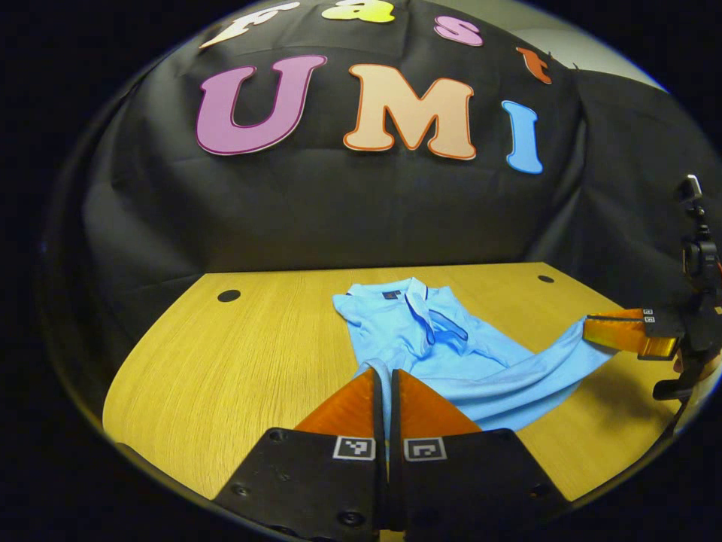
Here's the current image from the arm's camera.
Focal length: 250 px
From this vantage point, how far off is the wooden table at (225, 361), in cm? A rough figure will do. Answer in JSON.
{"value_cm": 28}
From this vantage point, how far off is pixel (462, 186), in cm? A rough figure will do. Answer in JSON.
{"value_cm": 54}
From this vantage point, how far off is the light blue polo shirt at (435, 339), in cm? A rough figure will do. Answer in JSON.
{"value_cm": 32}
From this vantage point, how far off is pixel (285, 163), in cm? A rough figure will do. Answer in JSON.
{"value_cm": 46}
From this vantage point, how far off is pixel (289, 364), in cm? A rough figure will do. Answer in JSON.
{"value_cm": 29}
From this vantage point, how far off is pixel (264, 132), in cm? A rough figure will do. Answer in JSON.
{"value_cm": 42}
